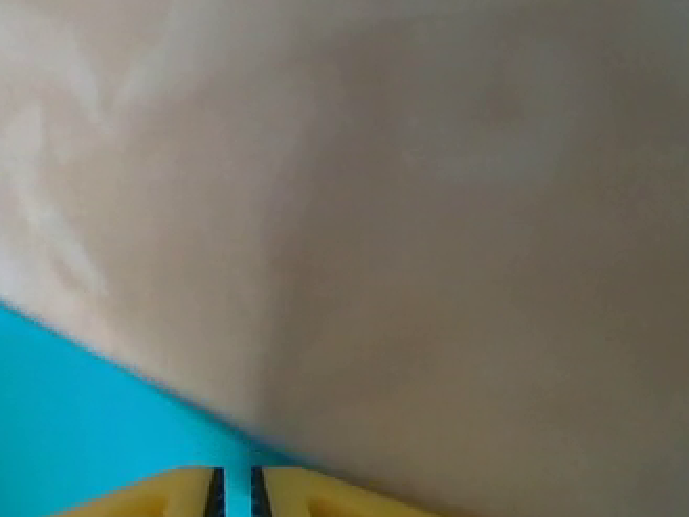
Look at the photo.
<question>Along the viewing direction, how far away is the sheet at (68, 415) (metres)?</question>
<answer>About 0.126 m</answer>
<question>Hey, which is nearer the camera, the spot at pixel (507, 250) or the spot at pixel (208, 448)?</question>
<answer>The spot at pixel (507, 250)</answer>
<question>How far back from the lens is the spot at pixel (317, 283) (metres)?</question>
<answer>About 0.081 m</answer>
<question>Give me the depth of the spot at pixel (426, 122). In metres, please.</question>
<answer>About 0.066 m</answer>
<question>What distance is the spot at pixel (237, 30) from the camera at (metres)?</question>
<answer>About 0.073 m</answer>
